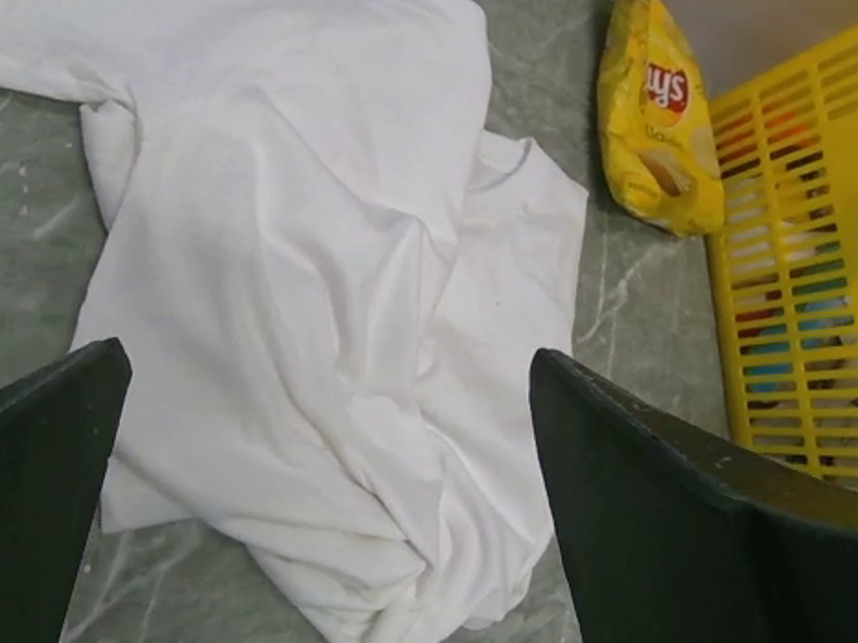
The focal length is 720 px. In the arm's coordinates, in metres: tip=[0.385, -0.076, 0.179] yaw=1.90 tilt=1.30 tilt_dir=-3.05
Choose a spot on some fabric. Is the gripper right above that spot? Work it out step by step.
Fabric: at (332, 280)
Spot straight below the gripper: (58, 429)
Gap right in the picture ≈ 0.098 m
Gap up in the picture ≈ 0.071 m
Picture right, in the arm's axes = (cos(yaw), sin(yaw)) = (cos(1.90), sin(1.90)) = (-0.323, 0.946)
Picture up, in the arm's axes = (-sin(yaw), cos(yaw)) = (-0.946, -0.323)
Move = gap right · picture right + gap up · picture up = 0.098 · (-0.323, 0.946) + 0.071 · (-0.946, -0.323) = (-0.099, 0.070) m
Target = tip + move = (0.385, -0.076) + (-0.099, 0.070) = (0.286, -0.006) m
Length of the move = √((-0.099)² + 0.070²) = 0.121 m
Lined up (within 0.02 m)? 0.121 ≥ 0.02, so no
